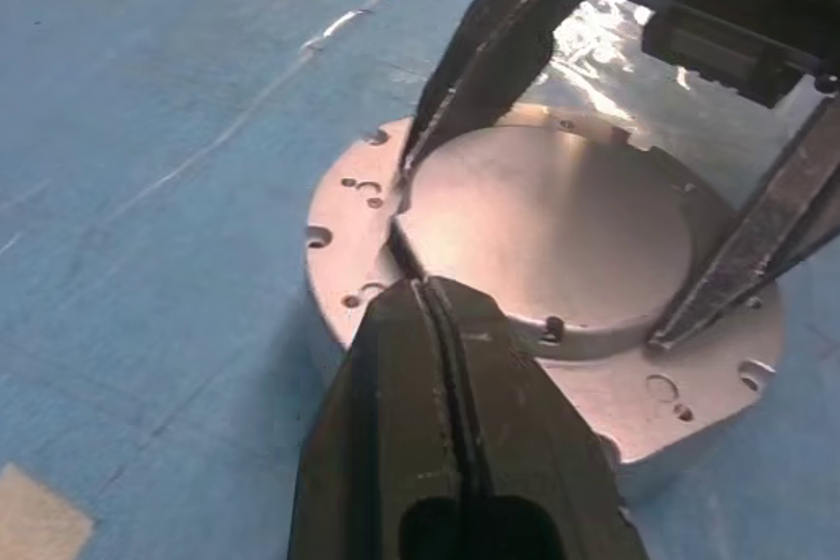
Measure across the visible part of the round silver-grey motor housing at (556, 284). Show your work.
Actual size ~ 9.0 cm
Edges: (317, 192), (772, 368)
Apparent size = sqrt((772 - 317)**2 + (368 - 192)**2) = 488 px
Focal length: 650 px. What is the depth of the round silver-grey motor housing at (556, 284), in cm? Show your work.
Depth = focal length * actual size / apparent size = 650 * 9.0 / 488 = 12.0 cm
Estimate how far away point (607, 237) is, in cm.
12.1
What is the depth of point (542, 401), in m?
0.070
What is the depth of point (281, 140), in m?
0.208
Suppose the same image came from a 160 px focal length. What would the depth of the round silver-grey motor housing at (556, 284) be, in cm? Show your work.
Depth = focal length * actual size / apparent size = 160 * 9.0 / 488 = 3.0 cm
